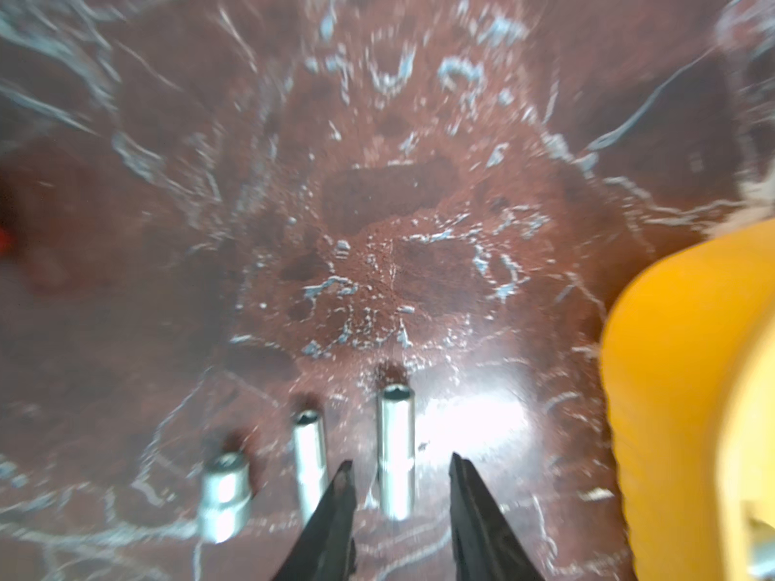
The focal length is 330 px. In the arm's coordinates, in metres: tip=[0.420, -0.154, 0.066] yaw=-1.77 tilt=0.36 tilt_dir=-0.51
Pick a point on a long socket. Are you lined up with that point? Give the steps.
Long socket: pixel (396, 448)
Where the gripper would land: (396, 419)
Gap right in the picture ≈ -0.001 m
Gap up in the picture ≈ -0.011 m
Picture right, in the arm's axes = (cos(yaw), sin(yaw)) = (cos(-1.77), sin(-1.77)) = (-0.198, -0.980)
Picture up, in the arm's axes = (-sin(yaw), cos(yaw)) = (0.980, -0.198)
Move = gap right × picture right + gap up × picture up = -0.001 × (-0.198, -0.980) + (-0.011) × (0.980, -0.198) = (-0.011, 0.003) m
New position = tip + move = (0.420, -0.154) + (-0.011, 0.003) = (0.409, -0.151) m
Length of the move = √((-0.011)² + 0.003²) = 0.011 m
Lined up (within 0.02 m)? 0.011 < 0.02, so yes
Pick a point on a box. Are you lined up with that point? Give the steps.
Box: pixel (695, 376)
Where the gripper would land: (396, 419)
Gap right in the picture ≈ 0.077 m
Gap up in the picture ≈ 0.029 m
Picture right, in the arm's axes = (cos(yaw), sin(yaw)) = (cos(-1.77), sin(-1.77)) = (-0.198, -0.980)
Picture up, in the arm's axes = (-sin(yaw), cos(yaw)) = (0.980, -0.198)
Move = gap right × picture right + gap up × picture up = 0.077 × (-0.198, -0.980) + 0.029 × (0.980, -0.198) = (0.013, -0.081) m
New position = tip + move = (0.420, -0.154) + (0.013, -0.081) = (0.433, -0.235) m
Length of the move = √(0.013² + (-0.081)²) = 0.082 m
Lined up (within 0.02 m)? 0.082 ≥ 0.02, so no
